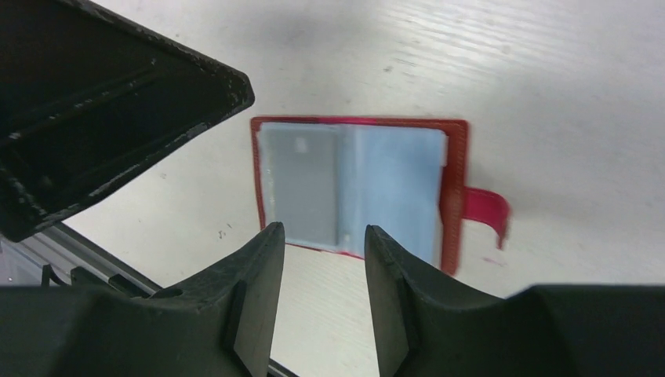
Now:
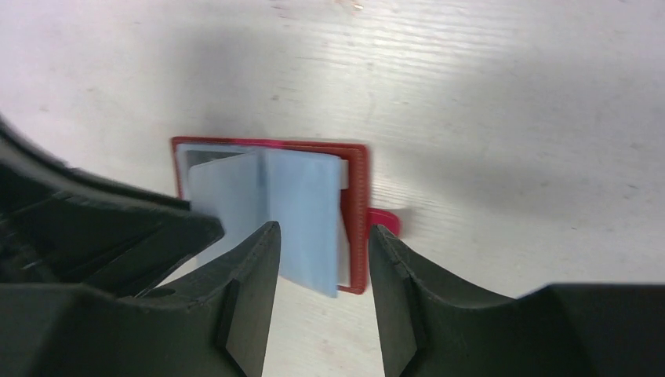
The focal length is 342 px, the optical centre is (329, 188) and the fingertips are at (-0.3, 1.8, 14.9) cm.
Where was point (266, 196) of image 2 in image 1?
[355, 173]
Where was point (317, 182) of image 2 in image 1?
[413, 159]
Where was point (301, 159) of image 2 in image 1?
[395, 136]
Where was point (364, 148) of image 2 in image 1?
[465, 124]
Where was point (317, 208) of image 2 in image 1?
[412, 185]
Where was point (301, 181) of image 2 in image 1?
[394, 157]
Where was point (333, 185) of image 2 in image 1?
[432, 162]
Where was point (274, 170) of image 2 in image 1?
[363, 147]
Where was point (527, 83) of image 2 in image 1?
out of view
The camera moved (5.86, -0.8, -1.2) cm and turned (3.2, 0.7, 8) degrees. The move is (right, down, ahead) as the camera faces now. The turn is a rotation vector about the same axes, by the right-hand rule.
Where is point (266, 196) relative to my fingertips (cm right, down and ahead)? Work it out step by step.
In image 1: (355, 173)
Lens distortion: small
With the camera's turn undone = (355, 173) rotated by (-3.2, -0.7, -8) degrees = (350, 189)
Shift in x = 350 - 266 = 84 px
Pixels from centre = 350 - 329 = 21 px
Depth = (focal length * move right - pixels from centre * move ahead) / shift = (342 * 5.86 - 21 * (-1.2)) / 84 = (2004.12 - (-25.2)) / 84 = 2029.32 / 84 = 24.2 cm
Right of the camera = (x - centre x) * depth / focal length = (266 - 329) * 24.2 / 342 = -4.5 cm
Down from the camera = (y - centre y) * depth / focal length = (196 - 188) * 24.2 / 342 = 0.6 cm
From the fingertips = (right, down, depth) - fingertips = (-4.5, 0.6, 24.2) - (-0.3, 1.8, 14.9) = (-4.2, -1.2, 9.3) cm
Is that point where the fingertips would close? no
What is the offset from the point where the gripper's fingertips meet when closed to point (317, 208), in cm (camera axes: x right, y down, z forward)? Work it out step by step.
In image 1: (412, 185)
Lens distortion: small
With the camera's turn undone = (412, 185) rotated by (-3.2, -0.7, -8) degrees = (408, 193)
Shift in x = 408 - 317 = 91 px
Pixels from centre = 408 - 329 = 79 px
Depth = (focal length * move right - pixels from centre * move ahead) / shift = (342 * 5.86 - 79 * (-1.2)) / 91 = (2004.12 - (-94.8)) / 91 = 2098.92 / 91 = 23.1 cm
Right of the camera = (x - centre x) * depth / focal length = (317 - 329) * 23.1 / 342 = -0.8 cm
Down from the camera = (y - centre y) * depth / focal length = (208 - 188) * 23.1 / 342 = 1.4 cm
From the fingertips = (right, down, depth) - fingertips = (-0.8, 1.4, 23.1) - (-0.3, 1.8, 14.9) = (-0.5, -0.4, 8.2) cm
Is that point where the fingertips would close? no
